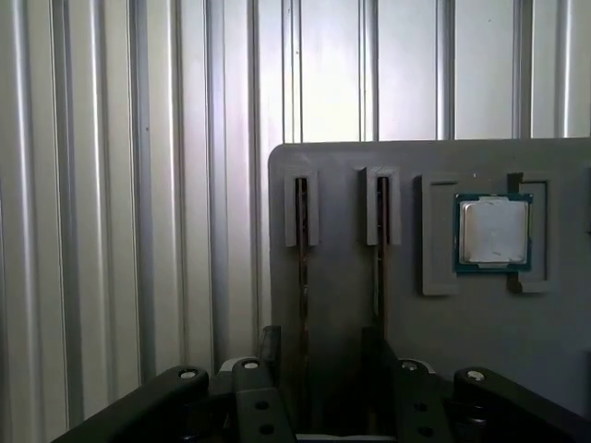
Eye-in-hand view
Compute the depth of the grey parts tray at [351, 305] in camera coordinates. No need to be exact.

Somewhere near 18 cm.

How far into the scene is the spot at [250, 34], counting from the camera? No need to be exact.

I'd estimate 19 cm.

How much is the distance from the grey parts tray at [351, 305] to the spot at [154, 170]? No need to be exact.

12 cm

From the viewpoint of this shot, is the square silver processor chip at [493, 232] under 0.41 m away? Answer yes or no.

Yes.

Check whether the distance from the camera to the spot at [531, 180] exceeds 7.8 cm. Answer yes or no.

Yes.

